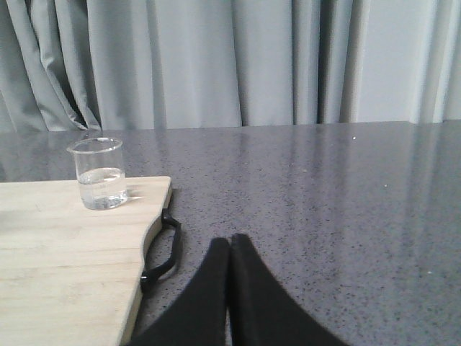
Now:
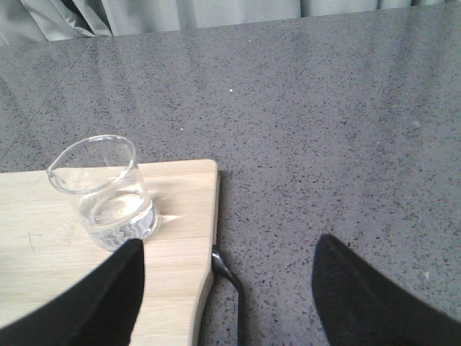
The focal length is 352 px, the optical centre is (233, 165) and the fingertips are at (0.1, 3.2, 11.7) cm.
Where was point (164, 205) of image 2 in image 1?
[133, 193]
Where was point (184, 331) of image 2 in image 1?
[139, 235]
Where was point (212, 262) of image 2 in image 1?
[161, 214]
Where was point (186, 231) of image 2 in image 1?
[145, 202]
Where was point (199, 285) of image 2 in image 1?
[152, 220]
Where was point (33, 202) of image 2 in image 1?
[39, 193]
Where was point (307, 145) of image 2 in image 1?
[234, 178]
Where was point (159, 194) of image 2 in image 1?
[130, 189]
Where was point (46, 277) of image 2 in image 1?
[48, 220]
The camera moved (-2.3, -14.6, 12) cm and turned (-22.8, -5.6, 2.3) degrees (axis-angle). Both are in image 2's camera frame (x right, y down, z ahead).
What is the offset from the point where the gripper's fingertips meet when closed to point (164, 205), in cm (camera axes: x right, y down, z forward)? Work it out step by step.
In image 1: (133, 193)
Lens distortion: small
Without the rotation = (133, 193) rotated by (22.8, 5.6, -2.3) degrees = (164, 53)
Parallax in y = 53 − 205 = -152 px
Pixels from centre = 53 − 165 = -112 px
Depth = (focal length × move down − pixels from centre × move ahead) ÷ parallax = (352 × (-14.6) − (-112) × 12) ÷ (-152) = (-5139.2 − (-1344)) ÷ (-152) = -3795.2 ÷ (-152) = 25.0 cm
Right of the camera = (x − centre x) × depth ÷ focal length = (164 − 233) × 25.0 ÷ 352 = -4.9 cm
Down from the camera = (y − centre y) × depth ÷ focal length = (205 − 165) × 25.0 ÷ 352 = 2.8 cm
From the fingertips = (right, down, depth) − fingertips = (-4.9, 2.8, 25.0) − (0.1, 3.2, 11.7) = (-5.0, -0.4, 13.3) cm
Between the fingers? no
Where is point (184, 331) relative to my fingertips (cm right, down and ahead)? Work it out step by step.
In image 1: (139, 235)
Lens distortion: small
Without the rotation = (139, 235) rotated by (22.8, 5.6, -2.3) degrees = (175, 96)
Parallax in y = 96 − 331 = -235 px
Pixels from centre = 96 − 165 = -69 px
Depth = (focal length × move down − pixels from centre × move ahead) ÷ parallax = (352 × (-14.6) − (-69) × 12) ÷ (-235) = (-5139.2 − (-828)) ÷ (-235) = -4311.2 ÷ (-235) = 18.3 cm
Right of the camera = (x − centre x) × depth ÷ focal length = (184 − 233) × 18.3 ÷ 352 = -2.5 cm
Down from the camera = (y − centre y) × depth ÷ focal length = (331 − 165) × 18.3 ÷ 352 = 8.6 cm
From the fingertips = (right, down, depth) − fingertips = (-2.5, 8.6, 18.3) − (0.1, 3.2, 11.7) = (-2.6, 5.4, 6.6) cm
Between the fingers? no
